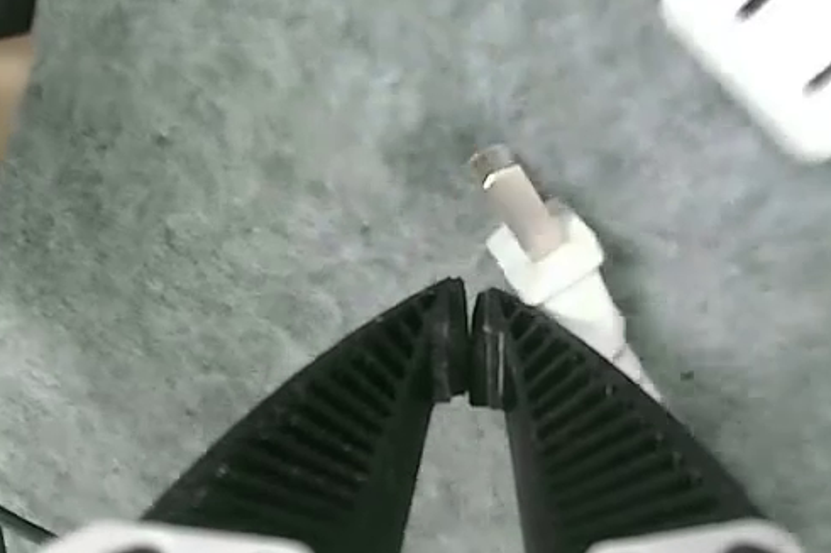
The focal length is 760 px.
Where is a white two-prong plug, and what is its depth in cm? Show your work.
Pixel: (547, 252)
Opposite edges: (536, 307), (600, 244)
Apparent span = √((600 − 536)² + (307 − 244)²) = 90 px
Real span ≈ 1.4 cm
Depth = focal length × real span ÷ apparent span = 760 × 1.4 ÷ 90 = 11.8 cm
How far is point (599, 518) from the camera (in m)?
0.08
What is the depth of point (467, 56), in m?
0.13
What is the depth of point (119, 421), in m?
0.19
